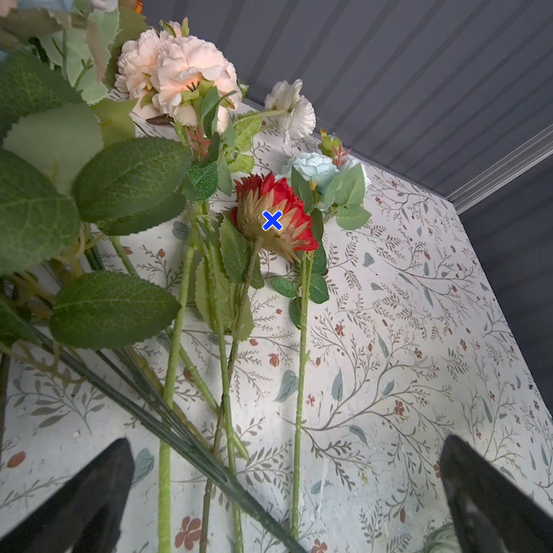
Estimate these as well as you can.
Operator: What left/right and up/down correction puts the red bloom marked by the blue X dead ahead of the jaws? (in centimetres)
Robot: 0.8 centimeters left and 0.5 centimeters up
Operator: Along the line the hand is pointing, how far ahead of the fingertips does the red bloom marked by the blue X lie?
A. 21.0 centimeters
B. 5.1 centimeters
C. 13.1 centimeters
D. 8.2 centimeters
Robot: A.
